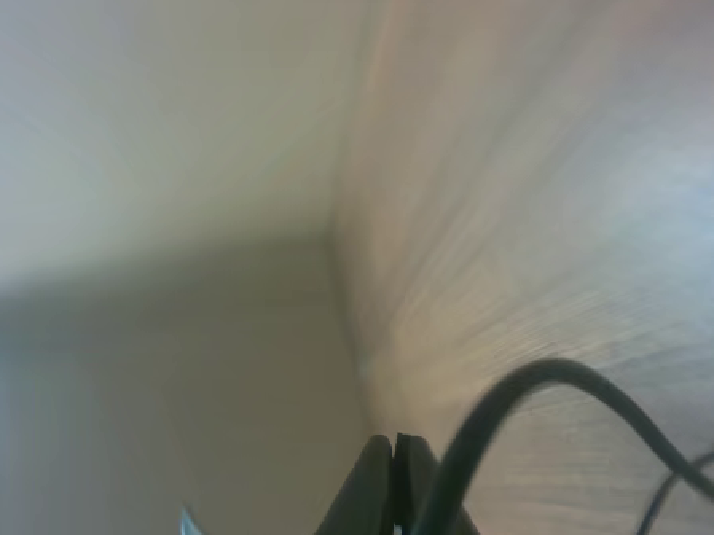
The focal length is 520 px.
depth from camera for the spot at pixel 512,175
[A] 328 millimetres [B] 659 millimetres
[A]
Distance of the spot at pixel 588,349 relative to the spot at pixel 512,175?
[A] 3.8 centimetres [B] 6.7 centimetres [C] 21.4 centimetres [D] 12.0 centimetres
[D]
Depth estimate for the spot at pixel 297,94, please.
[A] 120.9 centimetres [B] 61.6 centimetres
[B]
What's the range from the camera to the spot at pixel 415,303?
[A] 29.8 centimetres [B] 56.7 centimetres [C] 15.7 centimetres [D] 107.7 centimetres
[B]
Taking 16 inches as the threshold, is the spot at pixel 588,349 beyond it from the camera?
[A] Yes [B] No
[B]
